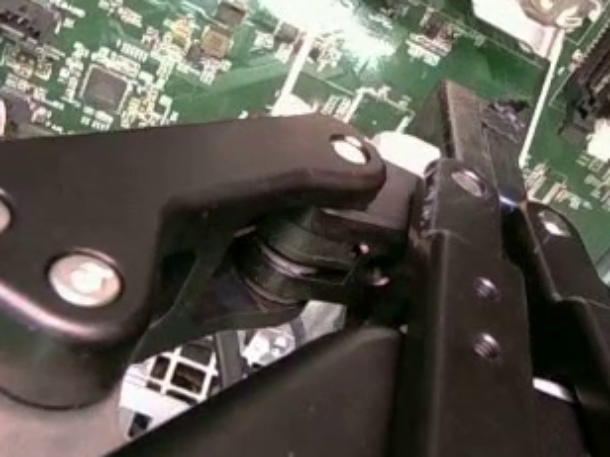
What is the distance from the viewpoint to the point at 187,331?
0.10 m

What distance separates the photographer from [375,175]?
112 mm

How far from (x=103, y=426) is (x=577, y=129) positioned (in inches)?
6.52

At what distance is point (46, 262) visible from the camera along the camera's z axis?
7.1cm

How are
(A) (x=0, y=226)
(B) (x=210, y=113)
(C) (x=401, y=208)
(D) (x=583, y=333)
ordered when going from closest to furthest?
(A) (x=0, y=226)
(D) (x=583, y=333)
(C) (x=401, y=208)
(B) (x=210, y=113)

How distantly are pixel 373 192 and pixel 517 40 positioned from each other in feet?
0.39

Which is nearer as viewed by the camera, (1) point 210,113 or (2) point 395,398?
(2) point 395,398

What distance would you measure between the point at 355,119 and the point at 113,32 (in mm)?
72

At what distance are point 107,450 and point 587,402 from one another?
5.3 centimetres

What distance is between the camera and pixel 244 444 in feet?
0.22

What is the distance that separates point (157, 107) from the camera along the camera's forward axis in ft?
0.78

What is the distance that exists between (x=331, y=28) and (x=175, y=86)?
50mm

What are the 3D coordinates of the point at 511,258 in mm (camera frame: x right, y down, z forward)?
(32, 5, 120)

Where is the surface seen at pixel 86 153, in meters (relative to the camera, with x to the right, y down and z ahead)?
(-0.023, -0.008, 0.086)

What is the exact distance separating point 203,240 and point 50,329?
0.03m

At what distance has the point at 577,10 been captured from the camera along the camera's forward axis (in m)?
0.20

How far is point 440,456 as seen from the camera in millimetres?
66

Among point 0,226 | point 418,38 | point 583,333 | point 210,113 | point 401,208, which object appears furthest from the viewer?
point 210,113

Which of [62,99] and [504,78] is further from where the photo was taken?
[62,99]

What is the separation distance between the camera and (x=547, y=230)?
0.405 ft

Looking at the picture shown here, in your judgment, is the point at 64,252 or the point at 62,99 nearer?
the point at 64,252

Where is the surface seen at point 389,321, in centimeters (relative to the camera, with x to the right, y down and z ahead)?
(1.1, 1.2, 10.3)

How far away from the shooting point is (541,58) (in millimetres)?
213
